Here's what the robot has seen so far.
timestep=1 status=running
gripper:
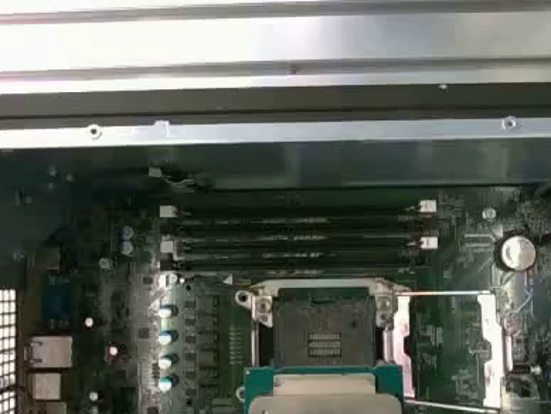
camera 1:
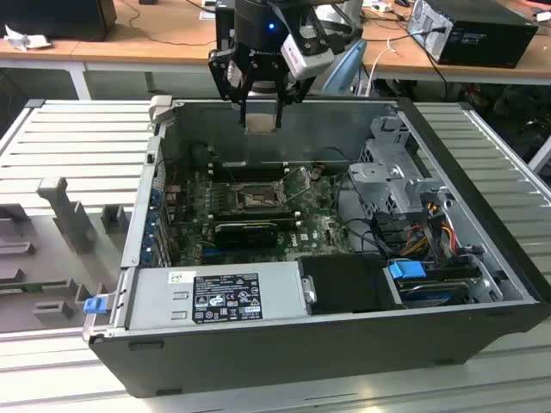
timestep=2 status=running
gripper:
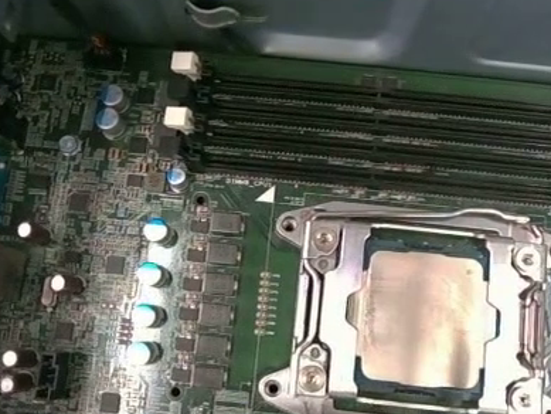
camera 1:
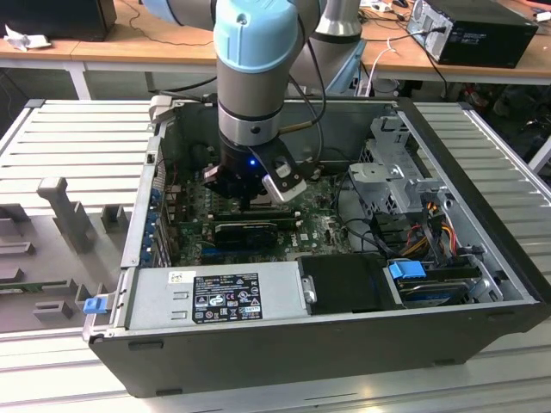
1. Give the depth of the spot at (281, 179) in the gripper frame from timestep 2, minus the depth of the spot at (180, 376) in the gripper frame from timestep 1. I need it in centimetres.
-12 cm
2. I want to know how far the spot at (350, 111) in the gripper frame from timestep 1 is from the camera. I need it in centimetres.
19 cm
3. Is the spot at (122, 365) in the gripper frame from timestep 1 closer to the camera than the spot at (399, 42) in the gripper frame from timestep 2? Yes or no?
no
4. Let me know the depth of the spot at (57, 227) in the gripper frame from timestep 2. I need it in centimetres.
20 cm
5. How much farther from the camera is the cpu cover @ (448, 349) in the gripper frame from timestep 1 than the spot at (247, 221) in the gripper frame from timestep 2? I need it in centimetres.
12 cm
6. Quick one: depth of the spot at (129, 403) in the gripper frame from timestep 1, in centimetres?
32 cm
